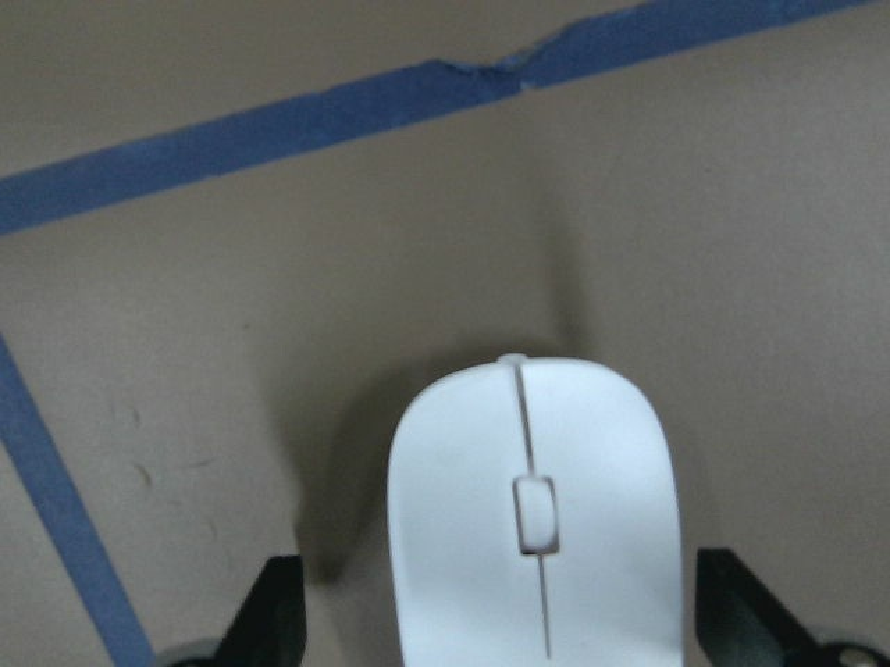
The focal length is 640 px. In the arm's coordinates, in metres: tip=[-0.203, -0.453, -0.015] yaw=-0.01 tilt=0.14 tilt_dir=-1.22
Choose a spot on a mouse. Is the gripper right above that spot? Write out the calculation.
Mouse: at (533, 514)
Where the gripper would land: (496, 570)
Offset right in the image ≈ 0.004 m
Offset up in the image ≈ 0.030 m
Image right, in the arm's axes = (cos(yaw), sin(yaw)) = (cos(-0.01), sin(-0.01)) = (1.000, -0.010)
Image up, in the arm's axes = (-sin(yaw), cos(yaw)) = (0.010, 1.000)
Move = offset right · image right + offset up · image up = 0.004 · (1.000, -0.010) + 0.030 · (0.010, 1.000) = (0.004, 0.030) m
Target = tip + move = (-0.203, -0.453) + (0.004, 0.030) = (-0.199, -0.423) m
Length of the move = √(0.004² + 0.030²) = 0.030 m
Lined up (within 0.02 m)? 0.030 ≥ 0.02, so no
